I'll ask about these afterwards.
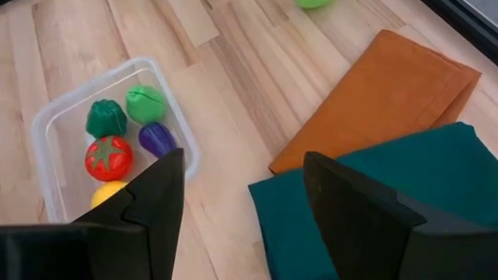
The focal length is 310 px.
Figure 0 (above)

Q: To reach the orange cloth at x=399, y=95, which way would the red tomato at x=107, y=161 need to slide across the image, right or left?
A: right
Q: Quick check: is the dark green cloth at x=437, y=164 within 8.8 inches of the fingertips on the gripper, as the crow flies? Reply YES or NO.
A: NO
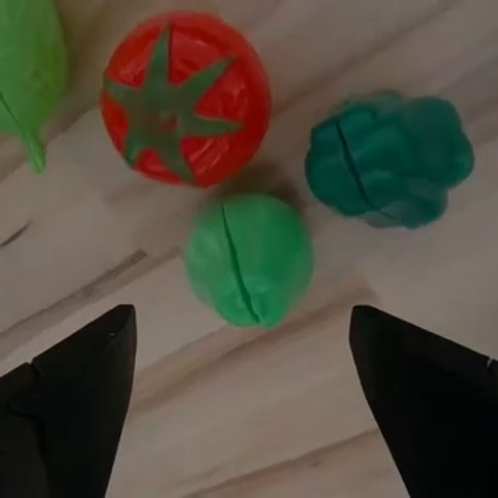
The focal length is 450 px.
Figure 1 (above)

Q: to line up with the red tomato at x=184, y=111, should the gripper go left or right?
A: left
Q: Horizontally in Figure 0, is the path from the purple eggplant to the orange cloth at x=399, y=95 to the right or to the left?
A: right
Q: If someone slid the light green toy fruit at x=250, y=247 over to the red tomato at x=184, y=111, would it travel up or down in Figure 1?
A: up
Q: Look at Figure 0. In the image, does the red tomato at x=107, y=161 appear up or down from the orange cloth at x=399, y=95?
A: down
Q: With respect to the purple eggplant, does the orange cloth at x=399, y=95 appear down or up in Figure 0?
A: up
